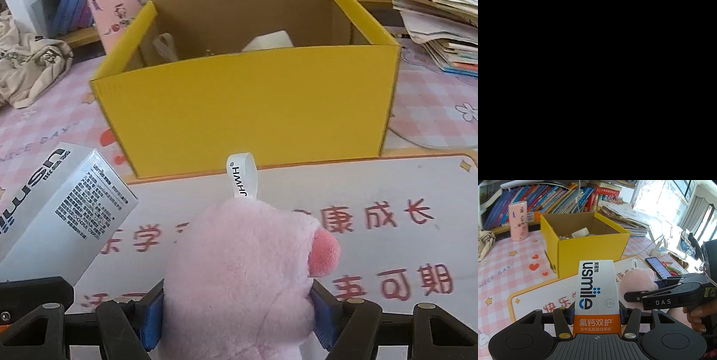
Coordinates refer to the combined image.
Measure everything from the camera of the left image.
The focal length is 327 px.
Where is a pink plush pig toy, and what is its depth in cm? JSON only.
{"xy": [244, 289], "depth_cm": 10.9}
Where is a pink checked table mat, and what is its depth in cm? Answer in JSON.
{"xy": [444, 91], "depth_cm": 34.6}
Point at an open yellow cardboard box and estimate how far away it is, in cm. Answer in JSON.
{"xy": [248, 113], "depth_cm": 24.5}
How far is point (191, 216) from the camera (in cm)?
27.9
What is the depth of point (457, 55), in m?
0.344
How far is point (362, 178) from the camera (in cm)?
27.9
